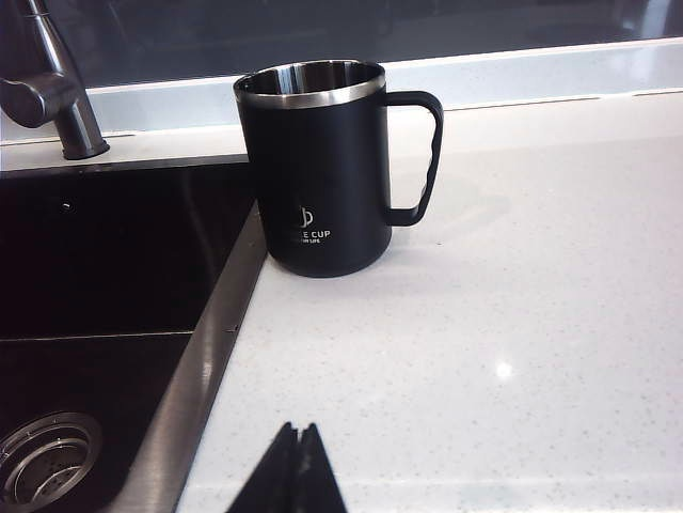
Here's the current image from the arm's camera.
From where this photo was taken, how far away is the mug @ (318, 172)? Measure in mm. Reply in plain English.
The estimated depth of the mug @ (318, 172) from the camera is 257 mm.
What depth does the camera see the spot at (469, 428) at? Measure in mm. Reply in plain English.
The spot at (469, 428) sits 198 mm from the camera.
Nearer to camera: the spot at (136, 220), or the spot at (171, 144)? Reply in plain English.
The nearer to the camera, of the spot at (136, 220) and the spot at (171, 144), is the spot at (136, 220).
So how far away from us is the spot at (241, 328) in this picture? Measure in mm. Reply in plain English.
From the viewpoint of this photo, the spot at (241, 328) is 262 mm away.
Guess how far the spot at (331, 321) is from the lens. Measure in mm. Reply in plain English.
In this image, the depth of the spot at (331, 321) is roughly 262 mm.
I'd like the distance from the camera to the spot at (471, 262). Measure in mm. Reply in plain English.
The range from the camera to the spot at (471, 262) is 300 mm.
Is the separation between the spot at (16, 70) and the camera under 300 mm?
no
